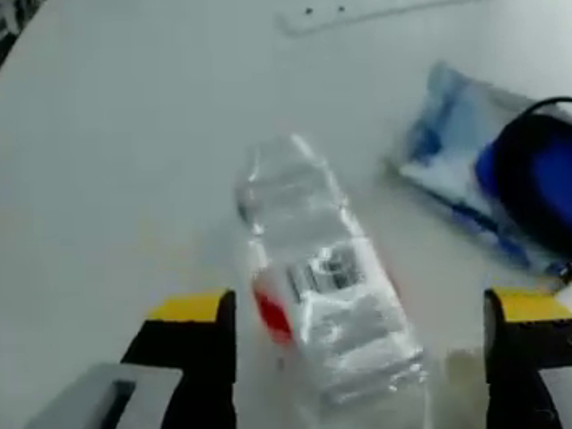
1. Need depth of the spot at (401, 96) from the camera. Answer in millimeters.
230 millimeters.
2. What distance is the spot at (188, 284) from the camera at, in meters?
Looks like 0.182 meters.
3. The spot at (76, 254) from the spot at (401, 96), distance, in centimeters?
About 25.7 centimeters, straight-line.
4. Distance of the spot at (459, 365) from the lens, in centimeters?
Depth: 13.8 centimeters.
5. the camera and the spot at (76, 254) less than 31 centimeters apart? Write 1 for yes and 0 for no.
1
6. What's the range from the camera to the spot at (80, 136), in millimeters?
Its depth is about 260 millimeters.
